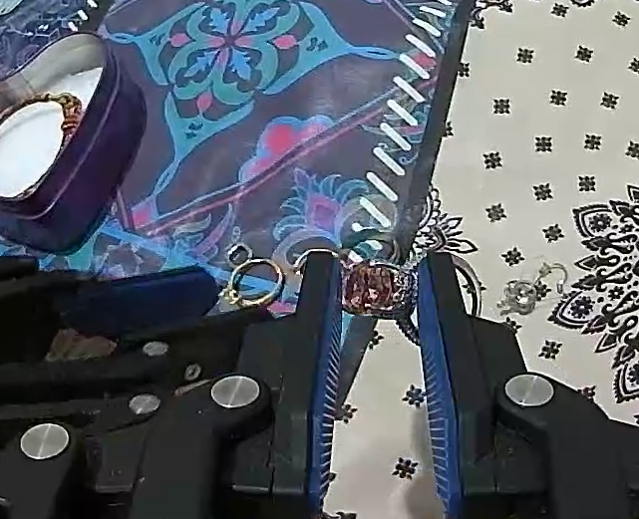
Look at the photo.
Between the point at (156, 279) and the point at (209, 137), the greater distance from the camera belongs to the point at (209, 137).
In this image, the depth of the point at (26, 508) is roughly 6.2 cm.
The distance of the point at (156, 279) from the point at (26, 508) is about 14.9 cm.
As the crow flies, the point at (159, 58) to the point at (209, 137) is 6.5 cm.
